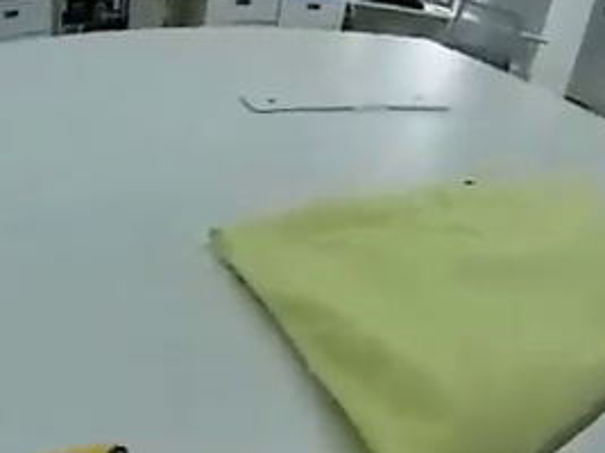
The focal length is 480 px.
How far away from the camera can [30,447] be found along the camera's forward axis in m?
0.158

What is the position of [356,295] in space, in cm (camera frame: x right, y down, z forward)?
(2.9, 3.7, 25.7)

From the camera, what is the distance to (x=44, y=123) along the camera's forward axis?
0.447m

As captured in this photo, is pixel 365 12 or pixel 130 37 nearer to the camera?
pixel 130 37

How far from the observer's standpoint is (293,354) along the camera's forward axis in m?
0.221

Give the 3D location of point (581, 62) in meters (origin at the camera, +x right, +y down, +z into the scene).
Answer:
(2.961, -1.877, 4.377)

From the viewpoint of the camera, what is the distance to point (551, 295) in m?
0.274

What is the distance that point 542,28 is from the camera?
3.637 metres

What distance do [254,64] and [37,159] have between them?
42.0 centimetres

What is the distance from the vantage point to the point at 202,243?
293 mm

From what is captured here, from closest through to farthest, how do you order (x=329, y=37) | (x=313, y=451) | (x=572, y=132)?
(x=313, y=451) < (x=572, y=132) < (x=329, y=37)

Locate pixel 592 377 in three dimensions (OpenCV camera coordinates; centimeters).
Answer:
(15.2, 8.1, 21.2)

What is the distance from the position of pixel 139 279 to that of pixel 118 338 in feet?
0.151

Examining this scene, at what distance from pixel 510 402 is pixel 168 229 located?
0.742 ft

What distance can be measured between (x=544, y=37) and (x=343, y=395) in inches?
174.94

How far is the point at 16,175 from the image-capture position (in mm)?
348

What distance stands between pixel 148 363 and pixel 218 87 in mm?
455

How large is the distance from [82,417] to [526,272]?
27.6 centimetres

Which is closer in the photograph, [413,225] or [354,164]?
[413,225]

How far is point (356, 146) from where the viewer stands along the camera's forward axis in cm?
46.2

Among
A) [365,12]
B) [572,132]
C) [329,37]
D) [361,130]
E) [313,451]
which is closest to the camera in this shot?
[313,451]

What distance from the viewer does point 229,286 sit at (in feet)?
0.855
